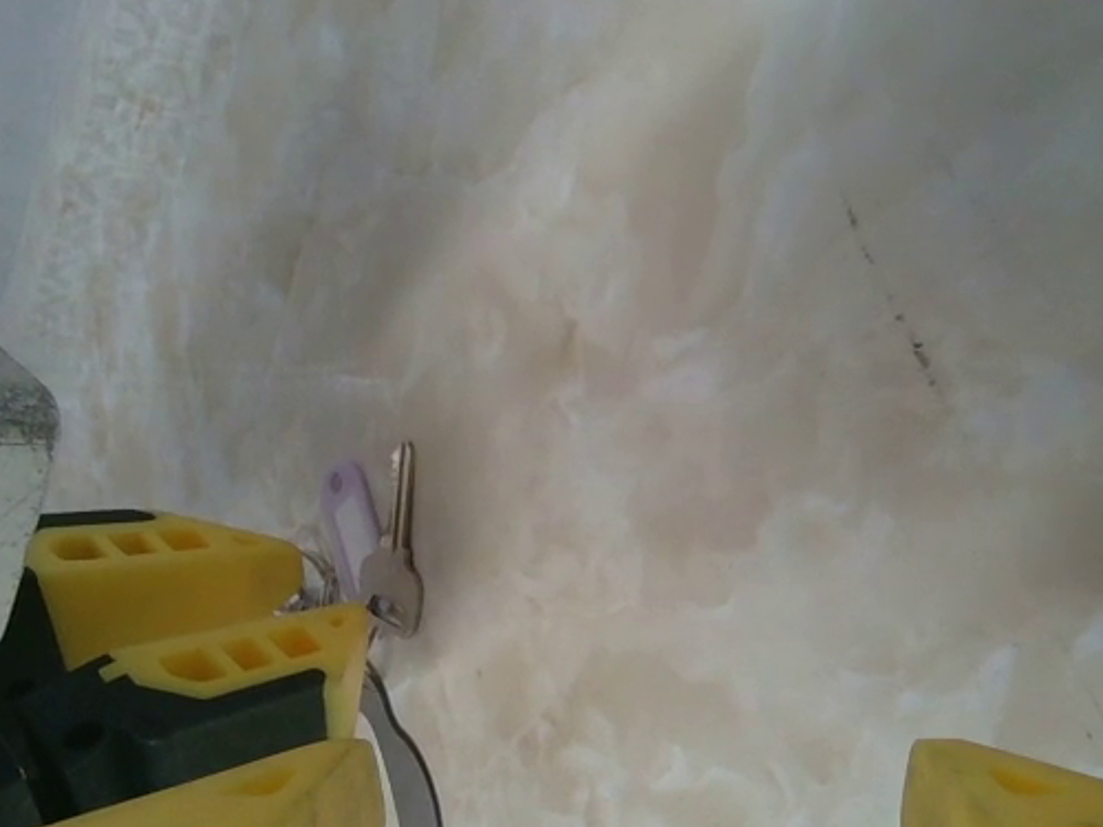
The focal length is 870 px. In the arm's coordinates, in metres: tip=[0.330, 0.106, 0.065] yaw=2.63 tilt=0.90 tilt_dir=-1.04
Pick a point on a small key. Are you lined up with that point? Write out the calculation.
Small key: at (389, 578)
Spot straight below the gripper: (906, 677)
Error right in the picture ~ -0.154 m
Error up in the picture ~ -0.005 m, ignoring height (the point only appears above the landing spot because of the viewpoint)
Picture right, in the arm's axes = (cos(yaw), sin(yaw)) = (cos(2.63), sin(2.63)) = (-0.872, 0.490)
Picture up, in the arm's axes = (-sin(yaw), cos(yaw)) = (-0.490, -0.872)
Move = error right * picture right + error up * picture up = -0.154 * (-0.872, 0.490) + (-0.005) * (-0.490, -0.872) = (0.137, -0.071) m
New position = tip + move = (0.330, 0.106) + (0.137, -0.071) = (0.467, 0.035) m
Distance to move = sqrt(0.137**2 + (-0.071)**2) = 0.154 m
Lined up (within 0.02 m)? 0.154 >= 0.02, so no
